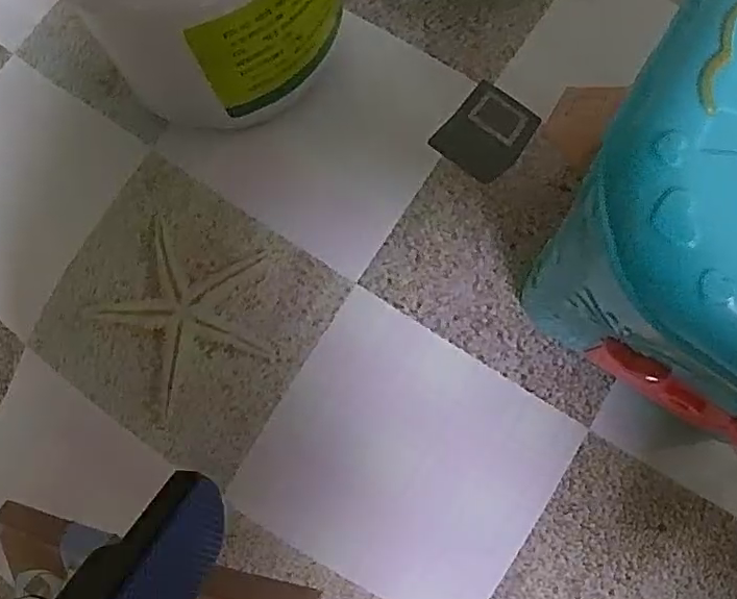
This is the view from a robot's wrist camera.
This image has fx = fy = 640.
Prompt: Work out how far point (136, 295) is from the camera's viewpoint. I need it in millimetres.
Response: About 155mm.

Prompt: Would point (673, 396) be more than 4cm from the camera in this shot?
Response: Yes.

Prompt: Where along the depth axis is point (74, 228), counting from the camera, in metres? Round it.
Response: About 0.16m.

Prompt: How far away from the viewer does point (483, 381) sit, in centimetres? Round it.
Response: About 15cm.

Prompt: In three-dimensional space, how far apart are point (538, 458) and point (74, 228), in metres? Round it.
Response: About 0.13m.

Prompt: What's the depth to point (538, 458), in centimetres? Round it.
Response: About 15cm.

